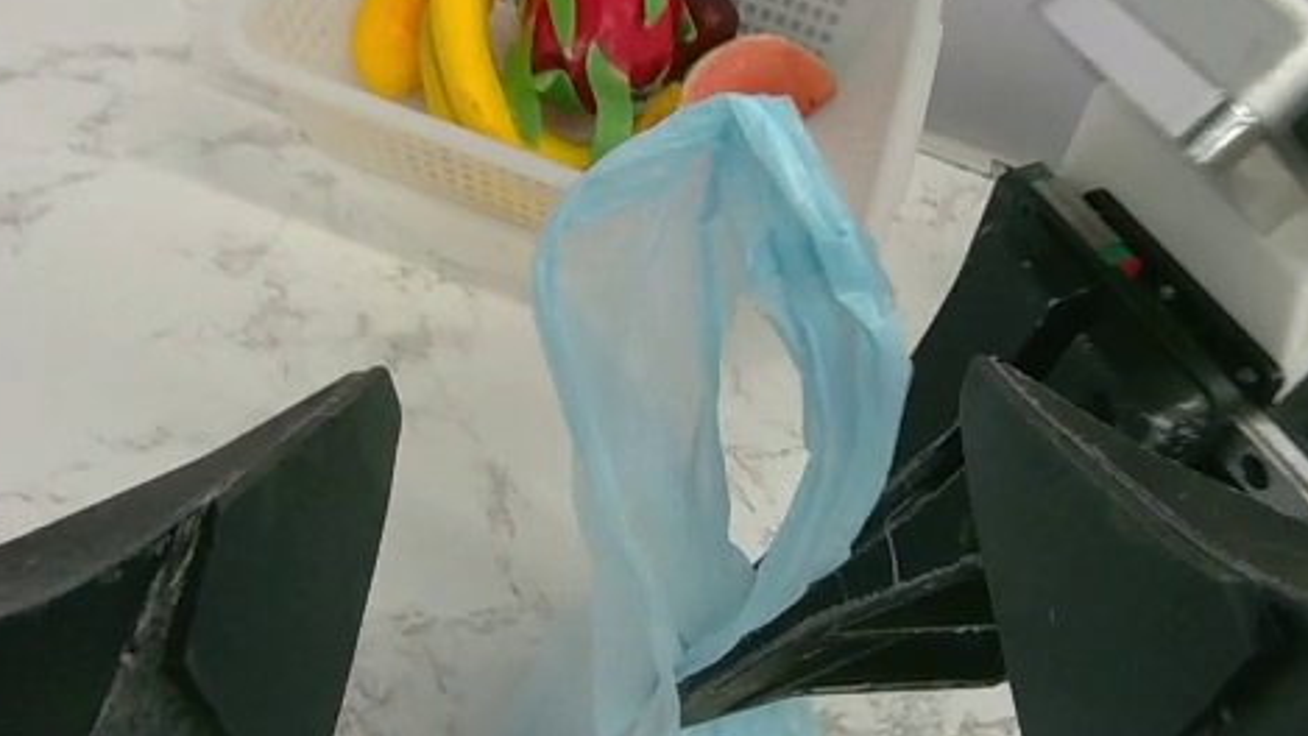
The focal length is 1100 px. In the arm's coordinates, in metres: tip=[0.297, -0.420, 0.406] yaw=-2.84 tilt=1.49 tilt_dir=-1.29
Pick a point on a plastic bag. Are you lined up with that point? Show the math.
Plastic bag: at (715, 213)
Spot straight below the gripper: (634, 516)
Offset right in the image ~ 0.006 m
Offset up in the image ~ 0.030 m
Image right, in the arm's axes = (cos(yaw), sin(yaw)) = (cos(-2.84), sin(-2.84)) = (-0.955, -0.297)
Image up, in the arm's axes = (-sin(yaw), cos(yaw)) = (0.297, -0.955)
Move = offset right * image right + offset up * image up = 0.006 * (-0.955, -0.297) + 0.030 * (0.297, -0.955) = (0.003, -0.030) m
Goal = tip + move = (0.297, -0.420) + (0.003, -0.030) = (0.300, -0.450) m
Distance to move = sqrt(0.003**2 + (-0.030)**2) = 0.030 m
Lined up (within 0.02 m)? 0.030 >= 0.02, so no
